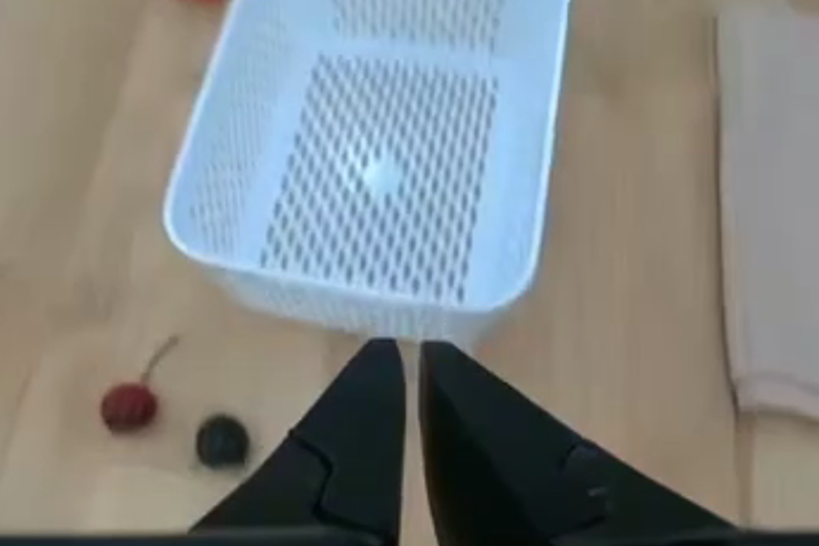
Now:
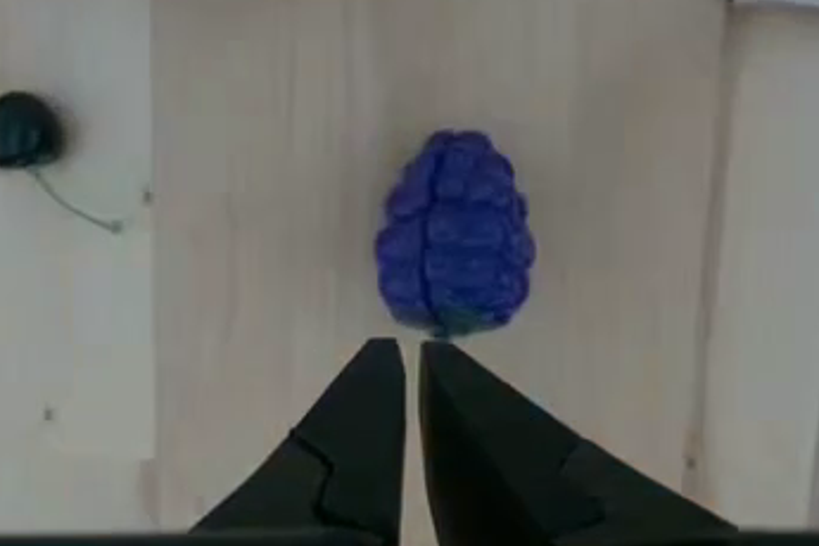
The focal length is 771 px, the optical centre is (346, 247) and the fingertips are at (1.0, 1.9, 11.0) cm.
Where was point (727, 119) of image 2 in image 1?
[748, 498]
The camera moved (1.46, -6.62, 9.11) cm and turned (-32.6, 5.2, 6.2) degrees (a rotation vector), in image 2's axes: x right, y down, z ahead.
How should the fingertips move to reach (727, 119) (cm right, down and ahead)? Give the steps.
Match in image 1: (748, 498)
Lens distortion: small
Corrected for the turn = (748, 498) rotated by (32.6, -5.2, -6.2) degrees = (660, 6)
Shift in y = 6 - 119 = -113 px
Pixels from centre = 6 - 247 = -241 px
Depth = (focal length * move down - pixels from centre * move ahead) / shift = (771 * (-6.62) - (-241) * 9.11) / (-113) = (-5104.02 - (-2195.51)) / (-113) = -2908.51 / (-113) = 25.7 cm
Right of the camera = (x - centre x) * depth / focal length = (727 - 346) * 25.7 / 771 = 12.7 cm
Down from the camera = (y - centre y) * depth / focal length = (119 - 247) * 25.7 / 771 = -4.3 cm
From the fingertips = (right, down, depth) - fingertips = (12.7, -4.3, 25.7) - (1.0, 1.9, 11.0) = (11.7, -6.2, 14.7) cm
Would closing now pinch that exact spot? no
